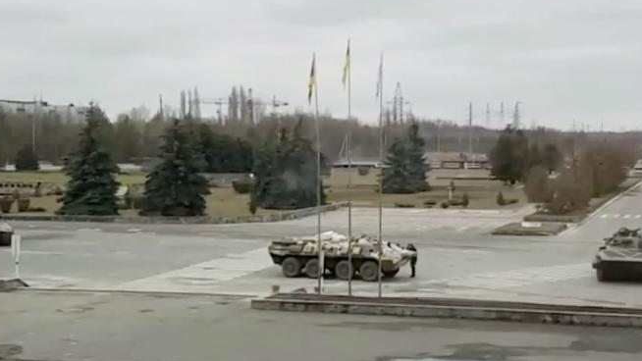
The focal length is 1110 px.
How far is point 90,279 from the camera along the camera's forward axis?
2737 centimetres

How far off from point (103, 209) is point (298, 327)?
34270 mm

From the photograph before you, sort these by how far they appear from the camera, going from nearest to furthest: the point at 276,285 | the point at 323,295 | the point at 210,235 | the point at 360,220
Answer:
the point at 323,295 → the point at 276,285 → the point at 210,235 → the point at 360,220

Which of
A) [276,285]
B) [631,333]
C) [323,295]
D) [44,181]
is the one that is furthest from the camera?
[44,181]

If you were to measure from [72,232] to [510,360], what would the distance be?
31.0m

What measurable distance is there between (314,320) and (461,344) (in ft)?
11.0

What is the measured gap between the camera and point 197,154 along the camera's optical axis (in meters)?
51.3

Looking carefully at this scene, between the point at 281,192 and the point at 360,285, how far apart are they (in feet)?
101

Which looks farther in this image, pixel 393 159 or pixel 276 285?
pixel 393 159

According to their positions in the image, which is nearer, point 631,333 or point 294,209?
point 631,333

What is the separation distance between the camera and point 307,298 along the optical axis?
63.0ft

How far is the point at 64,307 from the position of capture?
63.9 feet

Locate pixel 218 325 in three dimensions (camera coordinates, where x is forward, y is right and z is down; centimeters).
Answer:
(1719, -159, 225)

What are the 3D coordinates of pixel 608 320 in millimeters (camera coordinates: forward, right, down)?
(16984, 4356, 2126)

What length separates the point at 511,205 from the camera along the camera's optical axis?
59906mm

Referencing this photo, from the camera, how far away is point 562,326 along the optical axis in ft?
55.5

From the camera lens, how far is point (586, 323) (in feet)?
55.9

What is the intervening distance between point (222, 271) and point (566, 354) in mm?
15720

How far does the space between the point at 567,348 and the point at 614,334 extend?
164 centimetres

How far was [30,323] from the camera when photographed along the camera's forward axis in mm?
17235

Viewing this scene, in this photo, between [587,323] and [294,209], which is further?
[294,209]

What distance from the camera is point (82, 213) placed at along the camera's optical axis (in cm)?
4966

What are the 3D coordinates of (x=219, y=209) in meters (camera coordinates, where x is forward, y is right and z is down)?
(54.91, -5.03, 1.43)
